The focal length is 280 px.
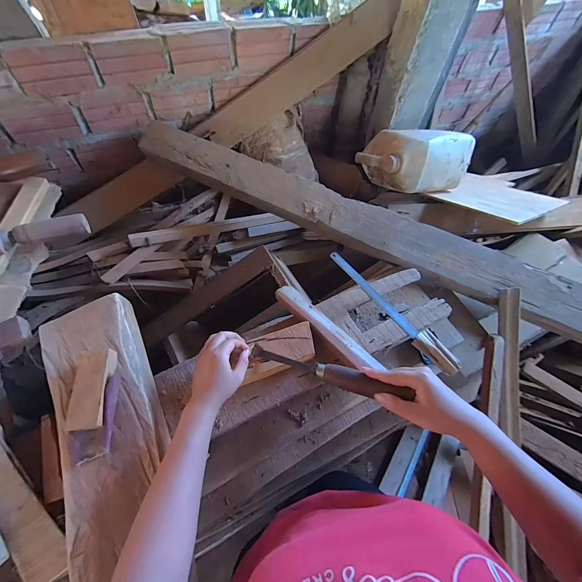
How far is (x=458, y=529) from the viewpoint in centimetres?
24.9

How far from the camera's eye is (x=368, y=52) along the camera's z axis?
36.19 inches

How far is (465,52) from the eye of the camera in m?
1.185

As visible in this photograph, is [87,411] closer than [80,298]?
Yes

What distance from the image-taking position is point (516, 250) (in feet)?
3.783

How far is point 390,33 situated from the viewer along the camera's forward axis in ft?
2.844

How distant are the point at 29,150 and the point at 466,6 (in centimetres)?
128.1

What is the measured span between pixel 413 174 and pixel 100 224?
101.8 centimetres

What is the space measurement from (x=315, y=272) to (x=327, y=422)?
0.711m

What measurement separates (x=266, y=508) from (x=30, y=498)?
1.713 ft

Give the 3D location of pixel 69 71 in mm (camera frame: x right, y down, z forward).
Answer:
(-552, -546, 705)

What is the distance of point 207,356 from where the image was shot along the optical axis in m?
0.435

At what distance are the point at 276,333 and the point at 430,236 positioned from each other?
49.4 cm

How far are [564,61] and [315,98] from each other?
1.450 metres

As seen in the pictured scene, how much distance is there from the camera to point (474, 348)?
2.313 feet

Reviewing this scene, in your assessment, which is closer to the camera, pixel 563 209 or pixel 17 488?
pixel 17 488

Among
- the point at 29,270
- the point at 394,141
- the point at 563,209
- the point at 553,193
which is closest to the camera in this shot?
the point at 29,270

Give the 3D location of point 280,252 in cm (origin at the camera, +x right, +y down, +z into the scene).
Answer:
(-3.7, -13.8, 102.2)

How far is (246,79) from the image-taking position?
2.898 feet

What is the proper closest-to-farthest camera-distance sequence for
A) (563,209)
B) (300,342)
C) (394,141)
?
(300,342), (394,141), (563,209)

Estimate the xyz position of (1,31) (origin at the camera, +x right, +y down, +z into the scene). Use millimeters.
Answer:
(-659, -591, 646)

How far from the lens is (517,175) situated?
4.593 ft

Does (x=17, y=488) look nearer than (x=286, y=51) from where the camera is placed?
Yes
